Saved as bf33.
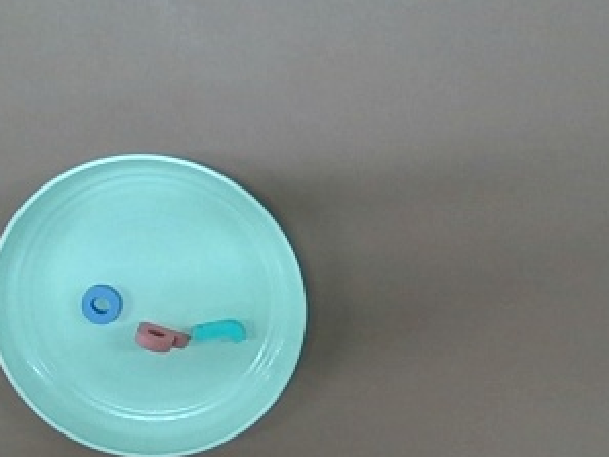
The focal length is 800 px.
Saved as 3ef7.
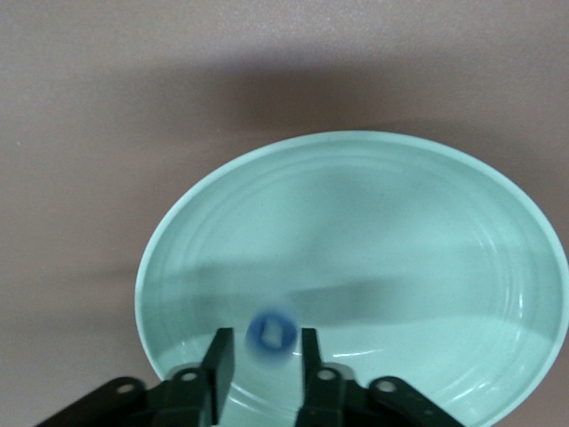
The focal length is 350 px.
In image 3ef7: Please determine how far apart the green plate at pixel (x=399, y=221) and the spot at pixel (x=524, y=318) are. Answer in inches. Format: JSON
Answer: {"estimate_in": 3.1}
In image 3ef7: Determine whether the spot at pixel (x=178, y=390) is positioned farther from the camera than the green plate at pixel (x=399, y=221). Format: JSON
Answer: {"estimate": false}
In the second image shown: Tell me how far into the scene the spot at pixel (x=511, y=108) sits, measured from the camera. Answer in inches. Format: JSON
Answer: {"estimate_in": 5.4}
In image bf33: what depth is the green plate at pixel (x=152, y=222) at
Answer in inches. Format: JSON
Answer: {"estimate_in": 19.6}
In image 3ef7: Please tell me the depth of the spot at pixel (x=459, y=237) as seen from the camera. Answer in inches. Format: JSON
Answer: {"estimate_in": 6.2}
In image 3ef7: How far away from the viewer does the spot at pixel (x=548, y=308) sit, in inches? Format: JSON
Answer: {"estimate_in": 6.1}
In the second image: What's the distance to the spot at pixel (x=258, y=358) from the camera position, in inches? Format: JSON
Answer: {"estimate_in": 7.5}
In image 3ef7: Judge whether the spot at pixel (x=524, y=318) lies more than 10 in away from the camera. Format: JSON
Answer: {"estimate": false}
